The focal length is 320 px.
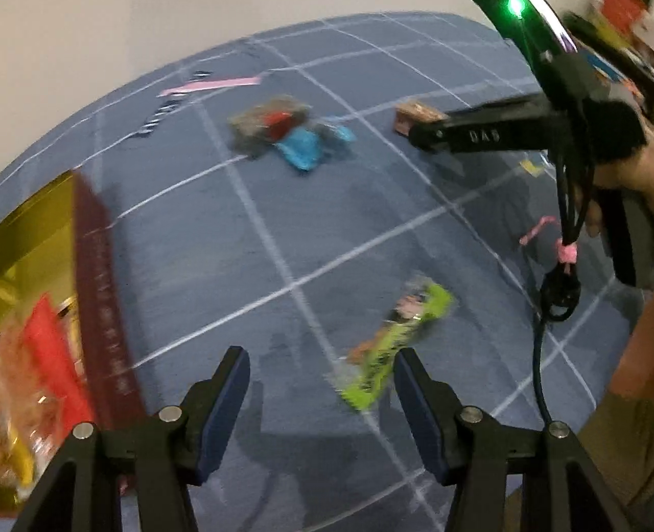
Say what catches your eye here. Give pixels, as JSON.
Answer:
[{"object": "green snack bar", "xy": [398, 342]}, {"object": "black cable", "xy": [538, 350]}]

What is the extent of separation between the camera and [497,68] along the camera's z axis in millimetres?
343

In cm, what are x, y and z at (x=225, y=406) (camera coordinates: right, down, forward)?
(-3.0, 4.2, 8.4)

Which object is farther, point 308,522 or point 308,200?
point 308,200

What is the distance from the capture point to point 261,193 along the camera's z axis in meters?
0.220

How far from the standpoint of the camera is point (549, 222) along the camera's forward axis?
20.5 centimetres

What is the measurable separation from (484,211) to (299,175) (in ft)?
0.459

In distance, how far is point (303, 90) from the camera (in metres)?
0.290

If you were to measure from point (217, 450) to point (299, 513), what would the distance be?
0.285ft

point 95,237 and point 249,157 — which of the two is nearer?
point 95,237

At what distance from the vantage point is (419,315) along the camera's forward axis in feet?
0.507

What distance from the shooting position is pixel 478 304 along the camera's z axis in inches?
6.85

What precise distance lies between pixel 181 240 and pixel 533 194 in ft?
0.914

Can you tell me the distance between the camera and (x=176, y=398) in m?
0.151

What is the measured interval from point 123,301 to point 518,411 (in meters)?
0.257

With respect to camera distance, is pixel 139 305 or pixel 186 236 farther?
pixel 186 236

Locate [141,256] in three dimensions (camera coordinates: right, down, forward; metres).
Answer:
(-0.132, -0.007, 0.197)

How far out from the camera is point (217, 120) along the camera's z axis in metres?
0.269
